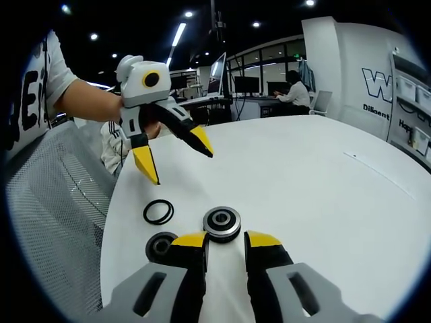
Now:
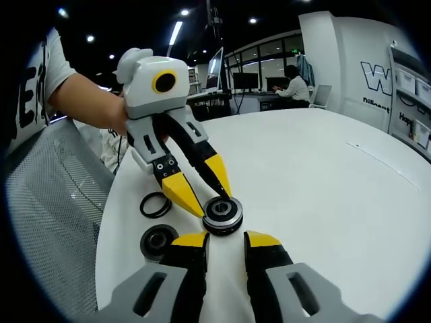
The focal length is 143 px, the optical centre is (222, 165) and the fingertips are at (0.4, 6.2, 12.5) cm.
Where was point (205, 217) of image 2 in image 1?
[205, 226]
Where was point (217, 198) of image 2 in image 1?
[217, 208]
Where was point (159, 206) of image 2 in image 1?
[163, 213]
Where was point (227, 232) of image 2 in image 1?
[226, 240]
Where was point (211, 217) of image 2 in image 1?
[211, 226]
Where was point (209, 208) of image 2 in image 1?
[210, 218]
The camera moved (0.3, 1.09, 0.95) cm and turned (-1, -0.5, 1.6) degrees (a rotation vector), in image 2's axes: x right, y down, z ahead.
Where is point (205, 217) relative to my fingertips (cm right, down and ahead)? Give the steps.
In image 1: (205, 226)
Lens distortion: small
With the camera's turn undone = (205, 226) rotated by (1, 0.5, -1.6) degrees = (208, 223)
Parallax in y = 223 - 217 = 6 px, too small to triangulate
Depth ≈ 13.3 cm
Right of the camera ≈ -1.7 cm
Down from the camera ≈ 5.1 cm
Offset = (right, down, depth) - fingertips = (-1.7, 5.1, 13.3) - (0.4, 6.2, 12.5) = (-2.1, -1.1, 0.8) cm
Between the fingers? maybe
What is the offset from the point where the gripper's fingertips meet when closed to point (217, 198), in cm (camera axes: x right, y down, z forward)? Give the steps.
In image 1: (217, 208)
Lens distortion: small
With the camera's turn undone = (217, 208) rotated by (1, 0.5, -1.6) degrees = (219, 205)
Parallax in y = 205 - 198 = 7 px, too small to triangulate
Depth ≈ 15.1 cm
Right of the camera = (x - centre x) × depth / focal length = (217 - 222) × 15.1 / 143 = -0.5 cm
Down from the camera = (y - centre y) × depth / focal length = (198 - 165) × 15.1 / 143 = 3.5 cm
Offset = (right, down, depth) - fingertips = (-0.5, 3.5, 15.1) - (0.4, 6.2, 12.5) = (-0.9, -2.7, 2.6) cm
Between the fingers? no
